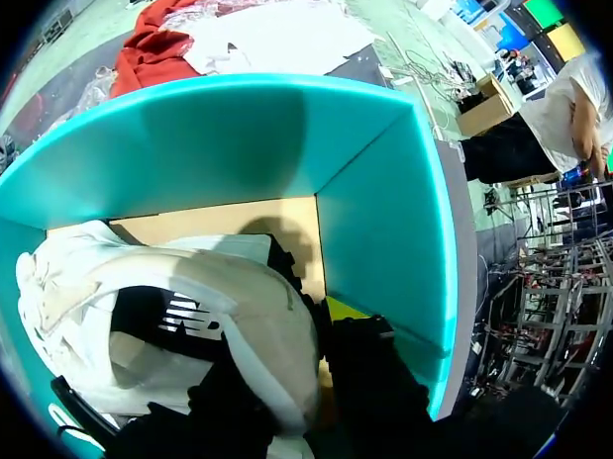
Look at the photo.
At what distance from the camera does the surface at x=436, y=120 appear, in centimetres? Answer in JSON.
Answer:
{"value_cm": 133.4}
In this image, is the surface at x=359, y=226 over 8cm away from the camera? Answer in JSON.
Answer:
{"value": true}
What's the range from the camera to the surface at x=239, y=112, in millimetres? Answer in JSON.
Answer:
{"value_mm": 59}
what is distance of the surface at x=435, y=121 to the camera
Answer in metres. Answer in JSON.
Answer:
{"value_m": 1.328}
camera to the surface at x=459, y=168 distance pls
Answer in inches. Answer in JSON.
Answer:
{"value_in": 10.6}
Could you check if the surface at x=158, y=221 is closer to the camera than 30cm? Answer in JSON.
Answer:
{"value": true}
